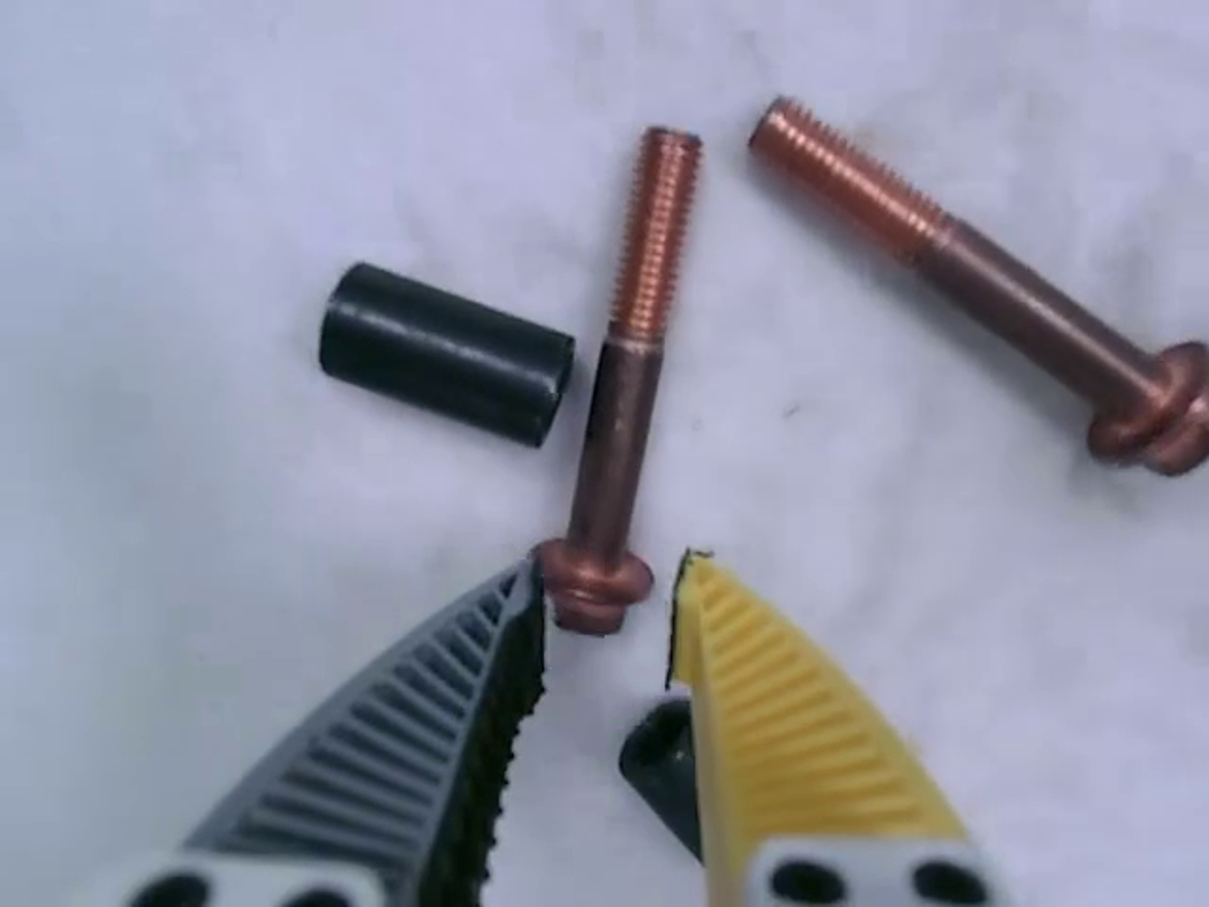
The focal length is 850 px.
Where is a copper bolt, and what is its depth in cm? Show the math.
Location: (594, 575)
Edge pixels: (588, 633), (643, 136)
Size in the image = sqrt((643 - 588)^2 + (633 - 136)^2) = 500 px
True size: about 7.5 cm
Depth = focal length * true size / size in the image = 850 * 7.5 / 500 = 12.8 cm
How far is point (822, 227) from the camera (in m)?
0.126
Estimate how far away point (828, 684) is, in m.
0.102
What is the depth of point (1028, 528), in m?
0.140
